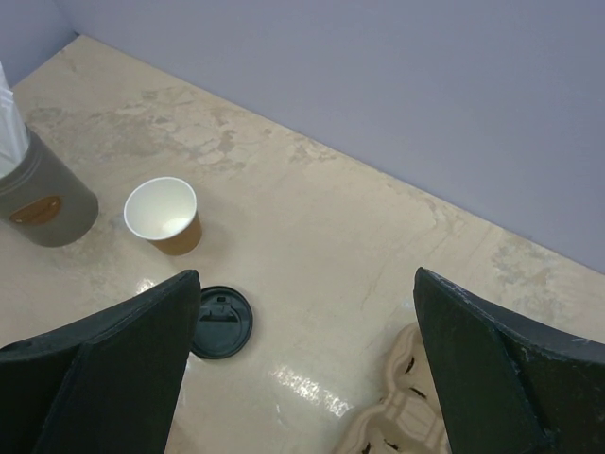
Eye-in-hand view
(1) Are the jaws nearer the tan pulp holder located at <406, 425> or the lid?
Solution: the tan pulp holder
